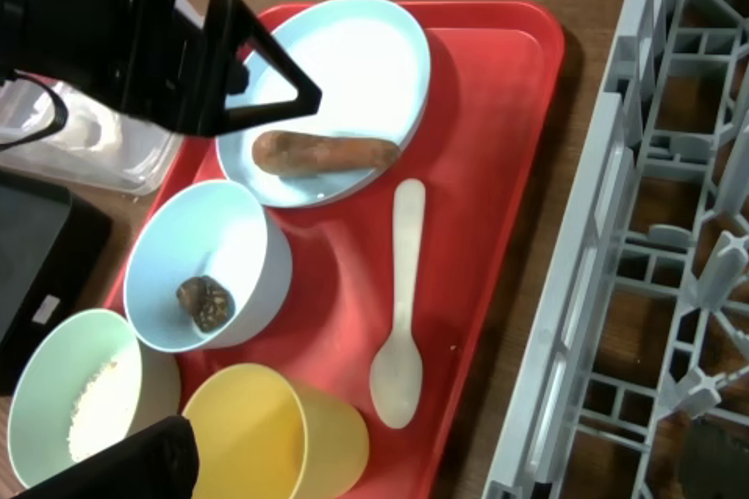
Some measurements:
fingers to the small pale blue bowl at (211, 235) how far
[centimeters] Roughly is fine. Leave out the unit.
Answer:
33
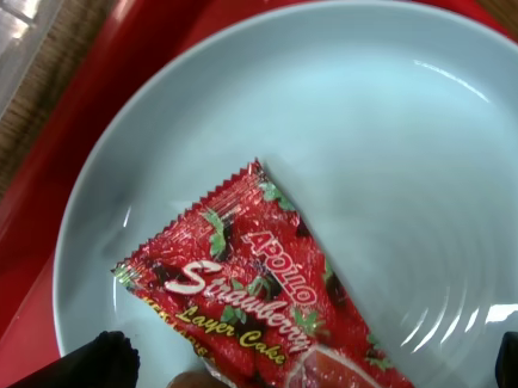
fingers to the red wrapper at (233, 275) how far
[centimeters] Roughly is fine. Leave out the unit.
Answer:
4
